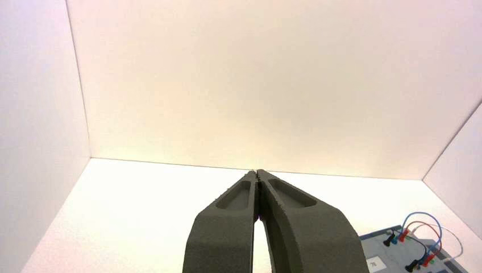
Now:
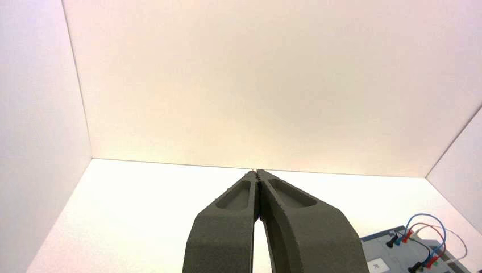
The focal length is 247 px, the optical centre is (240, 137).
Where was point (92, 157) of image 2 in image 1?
[91, 157]
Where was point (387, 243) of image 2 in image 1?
[384, 242]
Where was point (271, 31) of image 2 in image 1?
[270, 32]
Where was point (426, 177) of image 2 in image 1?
[422, 179]
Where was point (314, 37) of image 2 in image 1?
[313, 39]
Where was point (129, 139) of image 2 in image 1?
[128, 138]
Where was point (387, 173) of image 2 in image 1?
[384, 174]
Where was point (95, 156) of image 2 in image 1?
[94, 156]
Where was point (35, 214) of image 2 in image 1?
[33, 212]
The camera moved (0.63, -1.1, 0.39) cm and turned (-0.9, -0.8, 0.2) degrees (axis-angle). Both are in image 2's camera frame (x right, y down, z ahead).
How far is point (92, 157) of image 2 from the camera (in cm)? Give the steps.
In image 1: (91, 157)
Lens distortion: small
Without the rotation = (91, 157) rotated by (0.9, 0.8, -0.2) degrees = (96, 153)
Parallax in x = 96 - 92 = 4 px, too small to triangulate
Depth by eye ~ 68.7 cm
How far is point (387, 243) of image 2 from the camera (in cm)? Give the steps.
In image 1: (384, 242)
Lens distortion: small
Without the rotation = (384, 242) rotated by (0.9, 0.8, -0.2) degrees = (388, 238)
Parallax in y = 238 - 243 = -5 px, too small to triangulate
Depth by eye ~ 51.7 cm
